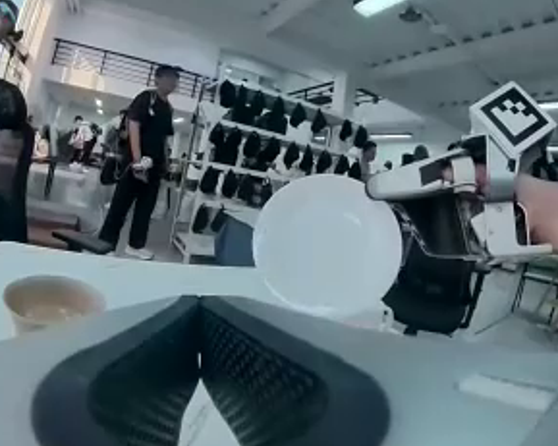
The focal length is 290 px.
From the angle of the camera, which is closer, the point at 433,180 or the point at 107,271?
the point at 433,180

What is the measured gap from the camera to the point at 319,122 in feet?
10.37

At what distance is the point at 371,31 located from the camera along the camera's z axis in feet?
10.11

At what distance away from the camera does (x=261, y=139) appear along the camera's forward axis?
9.291ft

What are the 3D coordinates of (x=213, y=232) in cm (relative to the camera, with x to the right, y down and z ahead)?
(-61.3, 10.3, 276.6)

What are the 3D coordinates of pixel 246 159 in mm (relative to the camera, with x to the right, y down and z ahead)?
(-312, -627, 2850)

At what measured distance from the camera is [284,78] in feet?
17.17

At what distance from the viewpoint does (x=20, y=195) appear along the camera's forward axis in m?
0.79

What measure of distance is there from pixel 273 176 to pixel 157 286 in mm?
2529

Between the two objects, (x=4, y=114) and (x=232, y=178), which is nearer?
(x=4, y=114)

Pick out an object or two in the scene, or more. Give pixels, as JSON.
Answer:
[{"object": "lifted plate", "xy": [331, 246]}]

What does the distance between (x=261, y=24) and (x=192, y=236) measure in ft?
8.77

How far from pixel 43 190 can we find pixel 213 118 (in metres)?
2.22

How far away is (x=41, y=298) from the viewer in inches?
11.33

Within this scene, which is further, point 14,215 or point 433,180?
point 14,215

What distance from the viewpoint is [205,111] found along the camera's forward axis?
275.4 cm

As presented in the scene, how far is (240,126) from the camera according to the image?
2644 mm

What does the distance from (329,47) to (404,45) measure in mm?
993
